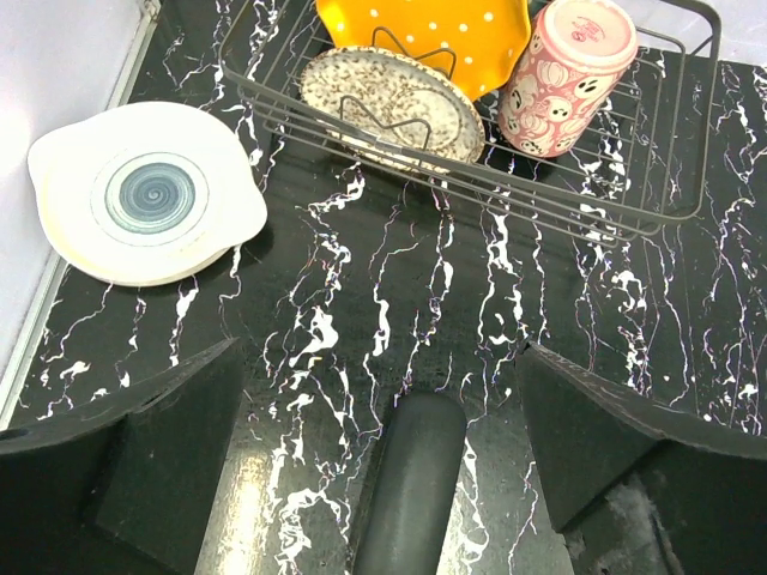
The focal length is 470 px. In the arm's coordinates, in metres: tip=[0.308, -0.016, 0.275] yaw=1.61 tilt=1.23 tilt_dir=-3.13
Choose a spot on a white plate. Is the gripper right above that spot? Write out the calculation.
White plate: pixel (396, 86)
Going straight down, the gripper lands at: (352, 424)
Offset right in the image ≈ 0.025 m
Offset up in the image ≈ 0.273 m
Image right, in the arm's axes = (cos(yaw), sin(yaw)) = (cos(1.61), sin(1.61)) = (-0.039, 0.999)
Image up, in the arm's axes = (-sin(yaw), cos(yaw)) = (-0.999, -0.039)
Move = offset right × image right + offset up × image up = 0.025 × (-0.039, 0.999) + 0.273 × (-0.999, -0.039) = (-0.274, 0.014) m
Goal = tip + move = (0.308, -0.016) + (-0.274, 0.014) = (0.034, -0.002) m
Length of the move = √((-0.274)² + 0.014²) = 0.274 m
Lined up (within 0.02 m)? 0.274 ≥ 0.02, so no
